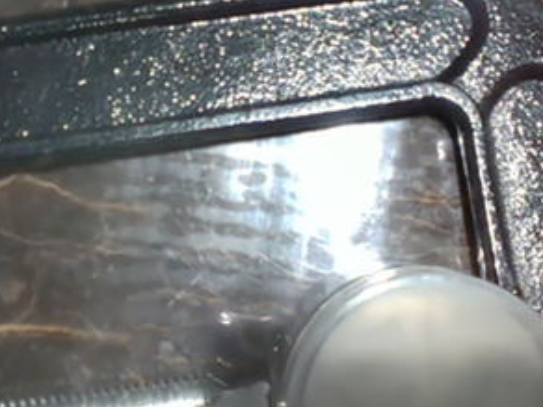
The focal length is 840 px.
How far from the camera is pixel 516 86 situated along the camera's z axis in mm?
254

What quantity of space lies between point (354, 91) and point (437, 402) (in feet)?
0.345

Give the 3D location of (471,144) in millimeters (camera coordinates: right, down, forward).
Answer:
(60, -18, 254)

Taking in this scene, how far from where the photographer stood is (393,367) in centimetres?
19.2

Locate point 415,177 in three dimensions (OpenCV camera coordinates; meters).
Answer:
(0.046, -0.008, 0.266)

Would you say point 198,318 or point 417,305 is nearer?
point 417,305

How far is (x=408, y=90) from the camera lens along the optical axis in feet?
0.842

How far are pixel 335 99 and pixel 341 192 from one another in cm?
3.0

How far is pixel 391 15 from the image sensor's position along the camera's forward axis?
25.9cm

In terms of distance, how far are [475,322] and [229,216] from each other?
3.88 inches

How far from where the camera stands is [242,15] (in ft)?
0.860

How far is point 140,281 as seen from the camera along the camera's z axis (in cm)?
26.6

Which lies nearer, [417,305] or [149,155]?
[417,305]

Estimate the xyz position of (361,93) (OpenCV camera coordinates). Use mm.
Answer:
(28, -34, 258)

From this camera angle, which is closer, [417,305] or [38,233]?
[417,305]

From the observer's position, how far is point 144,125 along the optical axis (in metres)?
0.260

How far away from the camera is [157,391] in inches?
9.96

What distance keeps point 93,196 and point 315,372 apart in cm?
10.9

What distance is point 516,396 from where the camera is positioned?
19.0 centimetres

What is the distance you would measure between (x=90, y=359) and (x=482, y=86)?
0.148 meters

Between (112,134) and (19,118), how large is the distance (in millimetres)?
29
